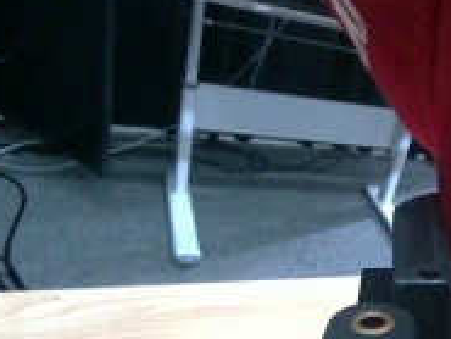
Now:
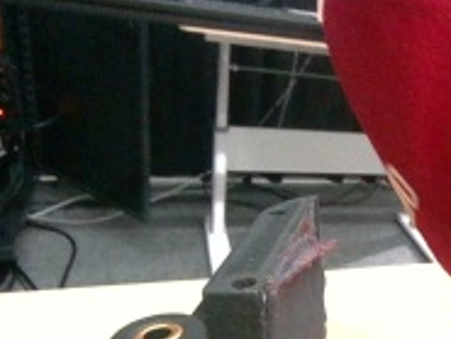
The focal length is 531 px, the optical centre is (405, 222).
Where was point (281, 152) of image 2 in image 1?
[252, 114]
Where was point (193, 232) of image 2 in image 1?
[154, 190]
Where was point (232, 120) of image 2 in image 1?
[203, 77]
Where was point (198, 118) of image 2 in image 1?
[165, 69]
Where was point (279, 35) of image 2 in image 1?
[258, 1]
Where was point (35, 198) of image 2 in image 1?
out of view
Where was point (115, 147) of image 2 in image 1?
[74, 95]
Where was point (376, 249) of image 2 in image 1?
[342, 221]
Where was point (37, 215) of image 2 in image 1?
out of view
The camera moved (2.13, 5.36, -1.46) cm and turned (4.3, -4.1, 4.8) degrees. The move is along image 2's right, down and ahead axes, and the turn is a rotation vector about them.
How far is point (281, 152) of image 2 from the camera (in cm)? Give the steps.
Same point in image 1: (252, 114)
Lens distortion: small
Without the rotation = (252, 114) rotated by (-4.3, 4.1, -4.8) degrees = (287, 168)
Disparity in y = 168 - 152 = 16 px
Pixels from centre = 168 - 222 = -54 px
Depth = (focal length * move down - pixels from centre * move ahead) / disparity = (531 * 5.36 - (-54) * (-1.46)) / 16 = (2846.16 - 78.84) / 16 = 2767.32 / 16 = 173.0 cm
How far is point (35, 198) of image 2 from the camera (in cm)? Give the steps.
Same point in image 1: out of view, so can't triangulate
Depth by eye: about 178.4 cm
